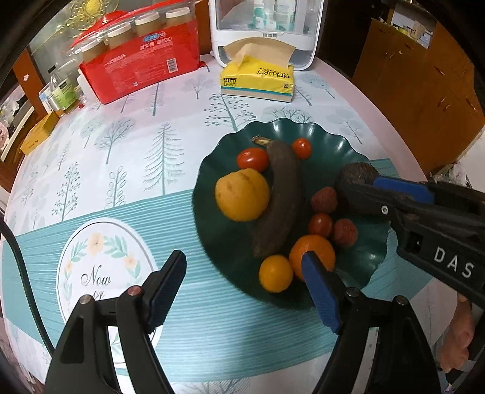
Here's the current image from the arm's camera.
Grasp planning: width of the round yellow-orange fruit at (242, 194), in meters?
around 0.053 meters
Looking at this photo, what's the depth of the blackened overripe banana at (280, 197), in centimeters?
around 17.8 centimeters
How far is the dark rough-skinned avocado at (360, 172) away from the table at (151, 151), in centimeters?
around 28.3 centimeters
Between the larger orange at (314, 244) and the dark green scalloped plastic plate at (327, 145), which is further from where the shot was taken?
the dark green scalloped plastic plate
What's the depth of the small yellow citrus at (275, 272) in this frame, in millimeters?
around 148 millimeters
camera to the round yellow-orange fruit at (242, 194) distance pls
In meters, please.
around 0.163 meters
